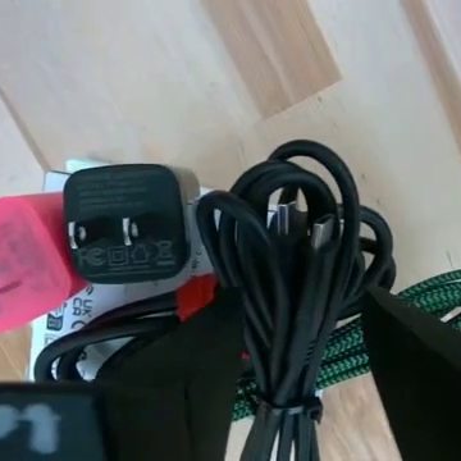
[request] Are the gripper and the pink-red plug @ [0, 251] aligned to within 3 centimeters?
A: No B: Yes
[reply] A
[request] Are the gripper and the black plug block @ [126, 199] aligned to within 2.2 centimeters?
A: Yes B: No
[reply] B
[request] After a 2 centimeters push forward along its pointing axis, is the end effector still shy of the black plug block @ [126, 199]?
A: Yes B: No
[reply] B
